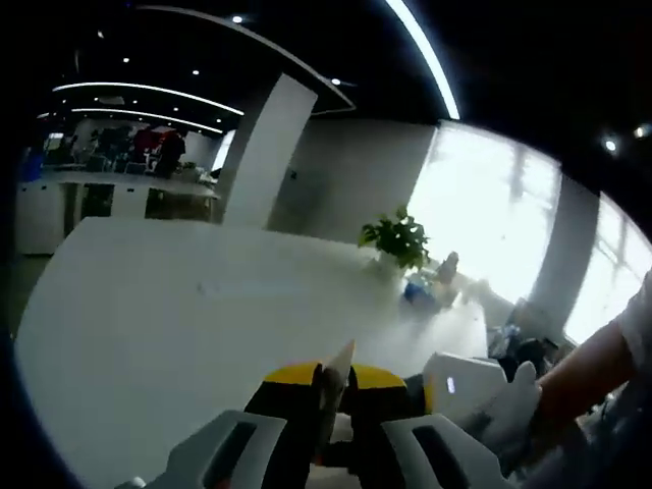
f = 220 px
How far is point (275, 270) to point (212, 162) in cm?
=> 531.2
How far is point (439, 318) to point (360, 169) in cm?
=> 228.1
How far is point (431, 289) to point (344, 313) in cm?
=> 52.6
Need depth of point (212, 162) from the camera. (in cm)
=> 427.9
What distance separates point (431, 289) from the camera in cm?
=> 89.3
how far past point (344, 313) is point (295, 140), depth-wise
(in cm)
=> 190.4
